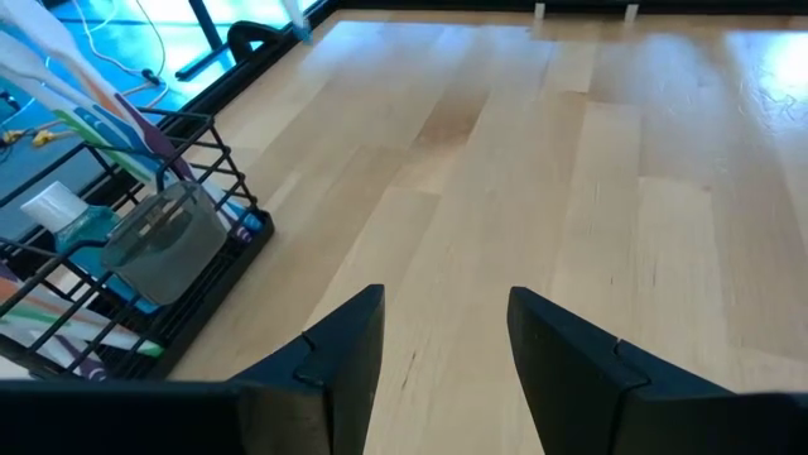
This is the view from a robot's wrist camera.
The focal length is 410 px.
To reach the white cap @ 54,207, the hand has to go left.
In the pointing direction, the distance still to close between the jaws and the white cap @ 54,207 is 11.7 cm.
